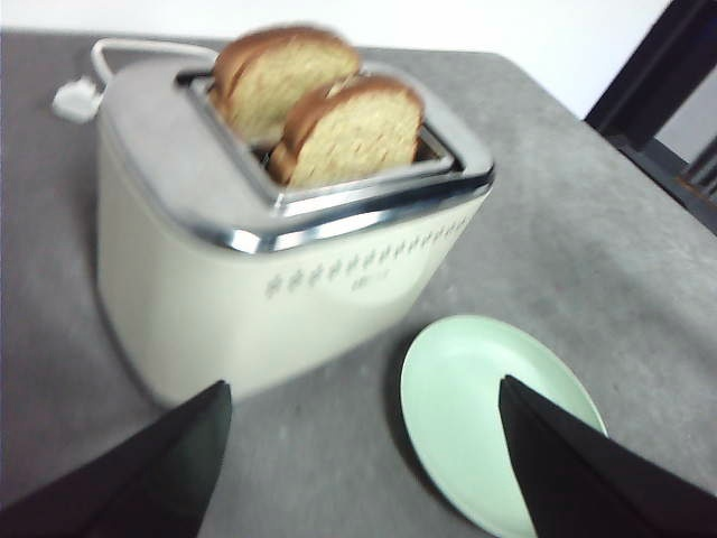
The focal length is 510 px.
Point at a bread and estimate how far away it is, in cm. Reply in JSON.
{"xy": [264, 70], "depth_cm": 30.1}
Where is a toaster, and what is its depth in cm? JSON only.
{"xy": [240, 279], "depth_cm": 25.8}
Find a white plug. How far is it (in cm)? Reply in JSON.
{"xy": [75, 103], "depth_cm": 51.7}
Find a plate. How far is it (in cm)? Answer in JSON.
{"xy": [456, 363], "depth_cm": 48.8}
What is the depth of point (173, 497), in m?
0.094
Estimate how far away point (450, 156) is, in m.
0.363
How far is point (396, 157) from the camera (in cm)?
34.1
